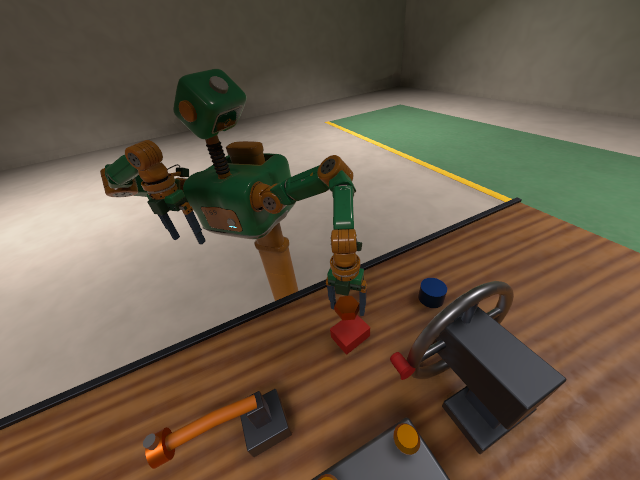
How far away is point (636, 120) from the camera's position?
4.024 m

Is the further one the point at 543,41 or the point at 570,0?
the point at 543,41

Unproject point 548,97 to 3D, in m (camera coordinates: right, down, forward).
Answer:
(4.343, -2.708, 4.961)

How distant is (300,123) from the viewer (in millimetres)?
5876

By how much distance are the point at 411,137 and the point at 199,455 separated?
478.6 cm

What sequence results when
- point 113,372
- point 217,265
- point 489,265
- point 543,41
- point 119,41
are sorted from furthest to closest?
point 119,41
point 543,41
point 217,265
point 489,265
point 113,372

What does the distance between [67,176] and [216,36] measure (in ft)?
13.560

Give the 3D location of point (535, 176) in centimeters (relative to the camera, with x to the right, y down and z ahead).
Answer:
(247.3, -72.9, 299.5)

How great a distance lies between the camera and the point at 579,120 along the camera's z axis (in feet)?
14.006

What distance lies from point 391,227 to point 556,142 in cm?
311.9

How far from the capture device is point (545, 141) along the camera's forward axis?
3.729m

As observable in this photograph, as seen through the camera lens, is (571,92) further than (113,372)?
Yes

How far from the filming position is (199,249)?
2.571m

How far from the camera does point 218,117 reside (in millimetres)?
645

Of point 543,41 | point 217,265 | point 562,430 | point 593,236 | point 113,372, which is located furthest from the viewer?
point 543,41

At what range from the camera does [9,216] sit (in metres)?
3.604

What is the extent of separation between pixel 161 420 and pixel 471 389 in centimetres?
70.8

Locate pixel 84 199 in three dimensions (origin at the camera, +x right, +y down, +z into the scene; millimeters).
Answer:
(-3427, -589, 3798)

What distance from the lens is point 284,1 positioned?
588.4 centimetres

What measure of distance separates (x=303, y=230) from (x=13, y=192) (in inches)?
205.40

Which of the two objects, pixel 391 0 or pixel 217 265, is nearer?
pixel 217 265

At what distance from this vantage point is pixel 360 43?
704.5 cm

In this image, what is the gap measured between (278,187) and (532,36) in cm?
685.7
